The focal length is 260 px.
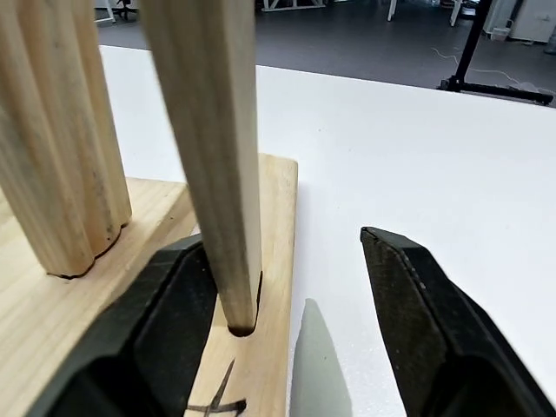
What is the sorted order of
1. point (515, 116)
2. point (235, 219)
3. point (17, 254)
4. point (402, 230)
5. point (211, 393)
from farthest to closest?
point (515, 116), point (402, 230), point (17, 254), point (211, 393), point (235, 219)

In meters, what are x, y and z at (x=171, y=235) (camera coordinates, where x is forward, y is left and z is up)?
(0.142, 0.061, -0.007)

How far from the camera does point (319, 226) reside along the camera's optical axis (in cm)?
16.7

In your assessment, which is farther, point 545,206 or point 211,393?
point 545,206

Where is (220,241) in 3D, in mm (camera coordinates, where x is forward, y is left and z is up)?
(67, 16, -5)

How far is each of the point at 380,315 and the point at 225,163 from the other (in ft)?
0.202

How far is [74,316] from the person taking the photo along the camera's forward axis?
9.9 cm

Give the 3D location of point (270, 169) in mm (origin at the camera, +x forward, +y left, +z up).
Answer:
(174, 9, 35)

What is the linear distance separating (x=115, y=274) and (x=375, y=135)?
0.236 metres

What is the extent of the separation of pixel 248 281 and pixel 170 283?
1.26 inches

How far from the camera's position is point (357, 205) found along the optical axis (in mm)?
183

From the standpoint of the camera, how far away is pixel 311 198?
188 mm

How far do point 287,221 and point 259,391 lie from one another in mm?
80

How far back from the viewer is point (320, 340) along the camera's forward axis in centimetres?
11.7

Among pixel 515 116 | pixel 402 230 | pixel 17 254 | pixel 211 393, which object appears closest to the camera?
pixel 211 393

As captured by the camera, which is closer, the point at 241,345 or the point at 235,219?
the point at 235,219

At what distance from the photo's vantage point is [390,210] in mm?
180

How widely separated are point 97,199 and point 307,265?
0.102 metres

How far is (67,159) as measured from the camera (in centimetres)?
9.3

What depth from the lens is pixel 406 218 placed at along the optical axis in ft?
0.572

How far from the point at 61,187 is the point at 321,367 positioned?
0.391ft

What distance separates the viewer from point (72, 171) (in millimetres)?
96

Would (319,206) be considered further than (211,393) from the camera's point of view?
Yes
